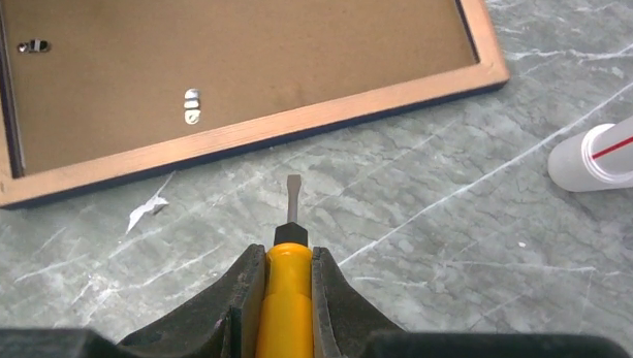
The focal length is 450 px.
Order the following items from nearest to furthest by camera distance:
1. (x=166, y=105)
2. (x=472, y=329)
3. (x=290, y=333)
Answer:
(x=290, y=333)
(x=472, y=329)
(x=166, y=105)

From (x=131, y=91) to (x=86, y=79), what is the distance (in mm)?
34

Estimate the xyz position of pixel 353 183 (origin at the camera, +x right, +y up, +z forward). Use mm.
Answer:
(24, -3, 297)

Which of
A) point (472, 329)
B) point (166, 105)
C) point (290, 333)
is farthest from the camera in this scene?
point (166, 105)

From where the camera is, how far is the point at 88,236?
29.4 cm

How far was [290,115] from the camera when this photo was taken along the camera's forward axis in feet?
0.965

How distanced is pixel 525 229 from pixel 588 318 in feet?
0.215

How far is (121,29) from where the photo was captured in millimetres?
312

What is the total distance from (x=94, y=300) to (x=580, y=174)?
0.307m

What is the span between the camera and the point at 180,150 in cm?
29.1

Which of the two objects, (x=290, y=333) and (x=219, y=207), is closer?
(x=290, y=333)

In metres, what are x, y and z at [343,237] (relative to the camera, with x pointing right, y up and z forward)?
(0.017, -0.038, 0.289)

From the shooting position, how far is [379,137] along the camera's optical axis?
302mm

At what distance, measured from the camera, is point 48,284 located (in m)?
0.288

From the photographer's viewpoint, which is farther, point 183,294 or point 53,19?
point 53,19

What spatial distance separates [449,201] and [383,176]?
0.150 ft

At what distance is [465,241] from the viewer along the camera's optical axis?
28.7cm

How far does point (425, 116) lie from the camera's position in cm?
30.5

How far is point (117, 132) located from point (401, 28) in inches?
8.00

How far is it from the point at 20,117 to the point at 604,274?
0.400 metres

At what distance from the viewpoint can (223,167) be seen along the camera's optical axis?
30.1cm

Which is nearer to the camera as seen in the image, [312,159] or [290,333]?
[290,333]

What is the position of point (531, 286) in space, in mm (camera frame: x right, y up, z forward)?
(135, -68, 281)
